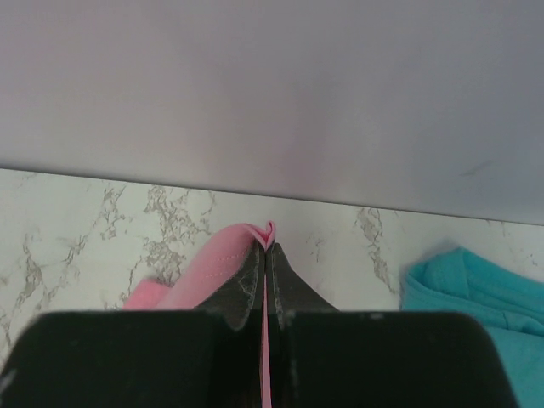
Operator: please estimate depth for point [495, 176]
1) 42.6 centimeters 2) 19.4 centimeters 3) 93.3 centimeters 4) 8.9 centimeters
Robot: 2)
Operator: Measured from the camera, is point [286, 144] farther than point [73, 249]?
1) No 2) Yes
Robot: 1)
Operator: is point [481, 67] more distant from the lens than point [206, 237]
1) Yes 2) No
Robot: 2)
Operator: How far back from the lens is point [128, 14]?
1) 11.3 centimeters 2) 15.9 centimeters 3) 22.3 centimeters
Robot: 1)
